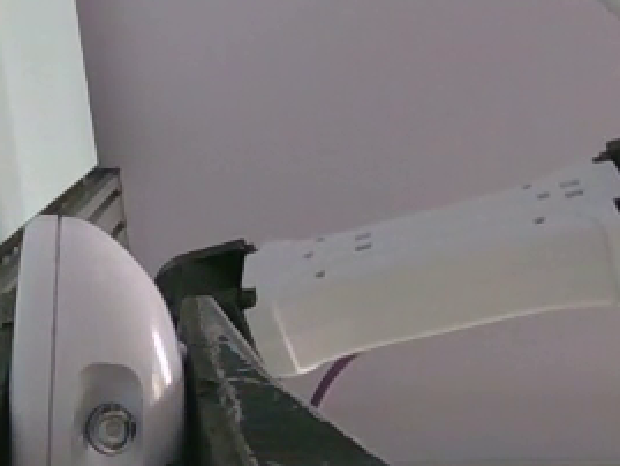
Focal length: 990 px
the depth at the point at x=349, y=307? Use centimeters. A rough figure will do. around 51 centimeters
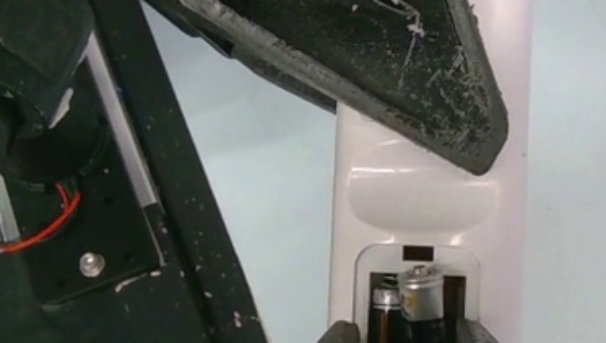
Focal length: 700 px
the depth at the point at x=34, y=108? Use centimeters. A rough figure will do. around 35 centimeters
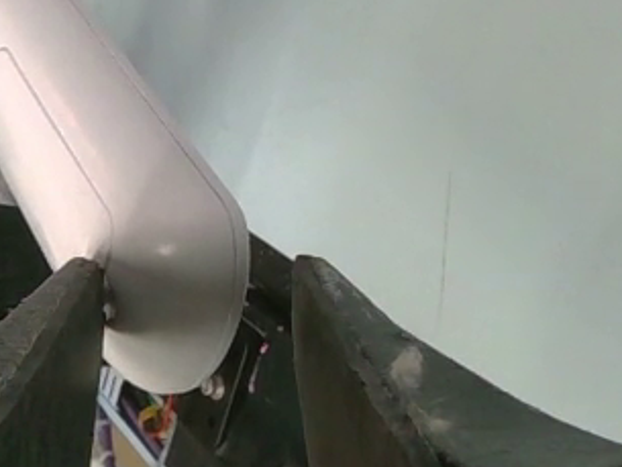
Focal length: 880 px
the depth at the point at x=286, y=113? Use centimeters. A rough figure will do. around 47 centimeters
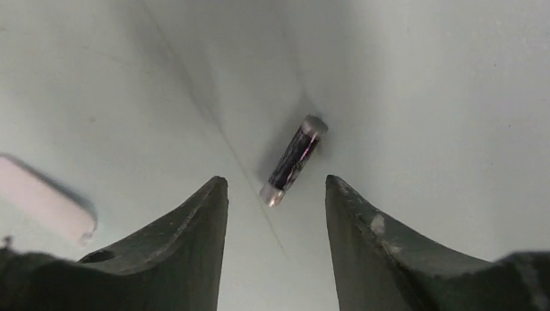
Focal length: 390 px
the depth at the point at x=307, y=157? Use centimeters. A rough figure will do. around 15 centimeters
